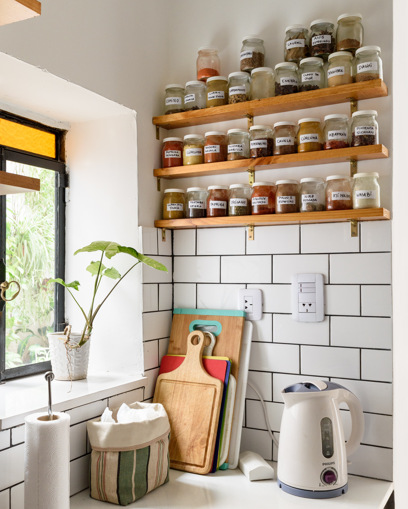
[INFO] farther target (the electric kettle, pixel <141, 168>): pixel <141, 168>
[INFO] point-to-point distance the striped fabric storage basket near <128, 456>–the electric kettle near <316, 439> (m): 0.41
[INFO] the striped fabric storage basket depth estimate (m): 1.54
